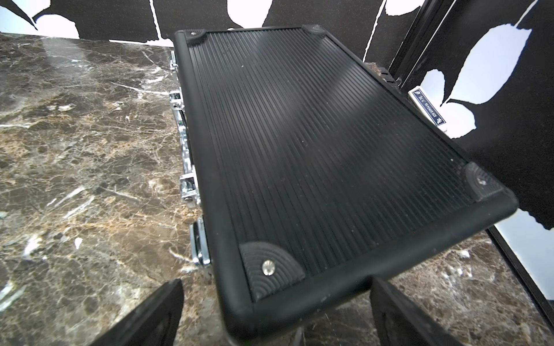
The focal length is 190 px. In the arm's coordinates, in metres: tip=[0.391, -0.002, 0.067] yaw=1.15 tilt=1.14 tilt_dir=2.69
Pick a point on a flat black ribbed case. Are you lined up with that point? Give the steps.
Flat black ribbed case: pixel (329, 150)
Going straight down, the gripper lands at: (275, 288)
Offset right in the picture ≈ 0.039 m
Offset up in the picture ≈ 0.085 m
Picture right, in the arm's axes = (cos(yaw), sin(yaw)) = (cos(1.15), sin(1.15)) = (0.408, 0.913)
Picture up, in the arm's axes = (-sin(yaw), cos(yaw)) = (-0.913, 0.408)
Move = offset right · picture right + offset up · picture up = 0.039 · (0.408, 0.913) + 0.085 · (-0.913, 0.408) = (-0.062, 0.070) m
New position = tip + move = (0.391, -0.002) + (-0.062, 0.070) = (0.329, 0.068) m
Length of the move = √((-0.062)² + 0.070²) = 0.094 m
Lined up (within 0.02 m)? 0.094 ≥ 0.02, so no
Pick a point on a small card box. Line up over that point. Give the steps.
Small card box: pixel (428, 107)
Going straight down, the gripper lands at: (275, 288)
Offset right in the picture ≈ 0.234 m
Offset up in the picture ≈ 0.243 m
Picture right, in the arm's axes = (cos(yaw), sin(yaw)) = (cos(1.15), sin(1.15)) = (0.408, 0.913)
Picture up, in the arm's axes = (-sin(yaw), cos(yaw)) = (-0.913, 0.408)
Move = offset right · picture right + offset up · picture up = 0.234 · (0.408, 0.913) + 0.243 · (-0.913, 0.408) = (-0.126, 0.313) m
New position = tip + move = (0.391, -0.002) + (-0.126, 0.313) = (0.265, 0.311) m
Length of the move = √((-0.126)² + 0.313²) = 0.337 m
Already lined up (within 0.02 m)? 0.337 ≥ 0.02, so no
